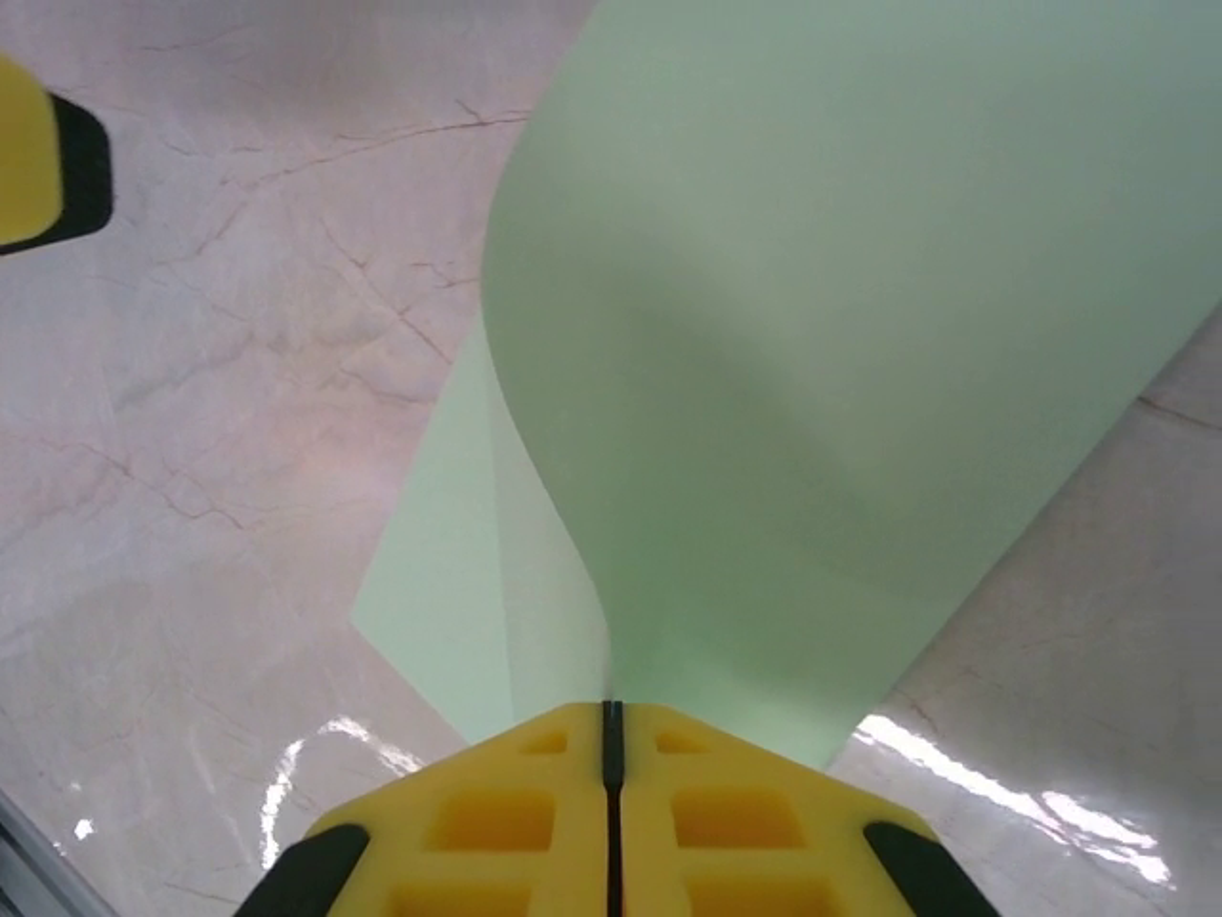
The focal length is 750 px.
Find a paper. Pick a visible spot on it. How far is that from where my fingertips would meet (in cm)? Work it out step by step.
Where the fingertips would meet: pixel (614, 744), depth ≈ 9.3 cm
Paper: pixel (837, 268), depth ≈ 10.7 cm
Ahead = object depth - fingertip depth = 10.7 - 9.3 = 1.4 cm
Right of the fingertips ≈ 3.2 cm
Down from the fingertips ≈ -6.3 cm
Total distance = √(ahead² + right² + down²) = √(1.4² + 3.2² + (-6.3)²) = 7.2 cm
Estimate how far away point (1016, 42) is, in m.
0.093
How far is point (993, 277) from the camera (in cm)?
9.8
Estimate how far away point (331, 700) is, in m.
0.176
